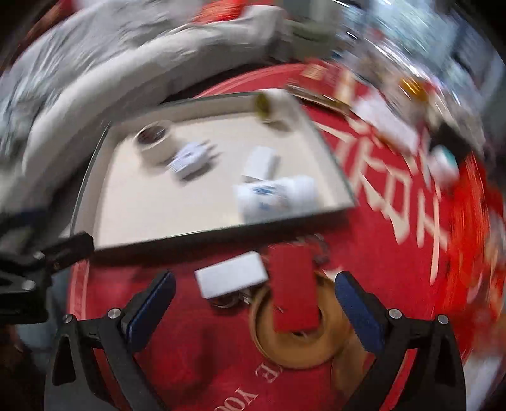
Q: Coming at the tape roll seen at (155, 143) from the side opposite the white roll seen at (285, 197): is that the left or right in the camera image?
A: left
Q: Suppose the tape roll seen at (155, 143) is to be moved into the white roll seen at (285, 197)'s column of the photo. Is the needed shift toward the left?
A: no
